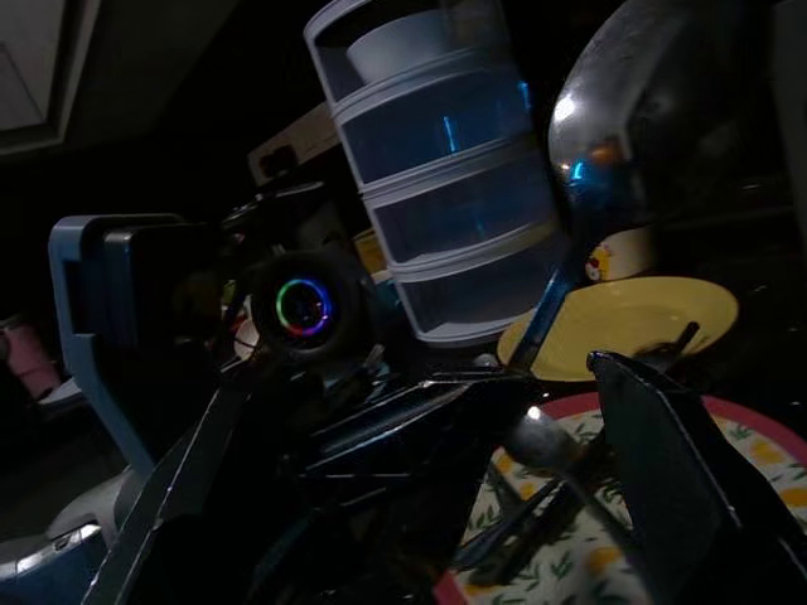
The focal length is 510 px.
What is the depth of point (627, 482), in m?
0.091
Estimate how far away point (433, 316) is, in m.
0.653
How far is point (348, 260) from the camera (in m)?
0.693
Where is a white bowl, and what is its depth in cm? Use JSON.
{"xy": [405, 43], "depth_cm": 54.2}
